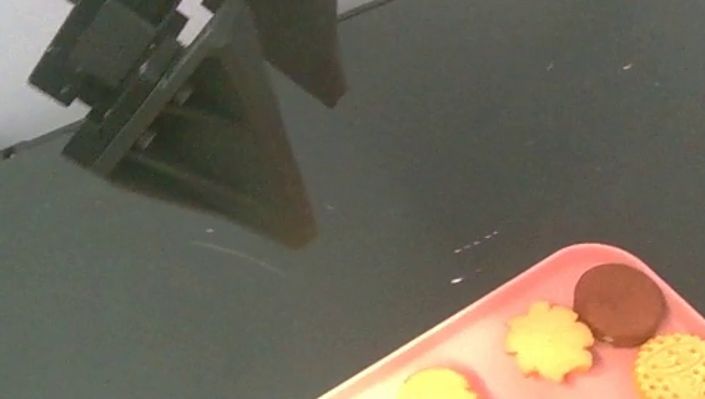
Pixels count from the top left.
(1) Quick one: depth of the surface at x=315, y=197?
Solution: Estimated at 42.8 centimetres.
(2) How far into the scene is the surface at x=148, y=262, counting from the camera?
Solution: About 41.4 centimetres from the camera.
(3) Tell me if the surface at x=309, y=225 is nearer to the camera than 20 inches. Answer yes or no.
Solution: Yes
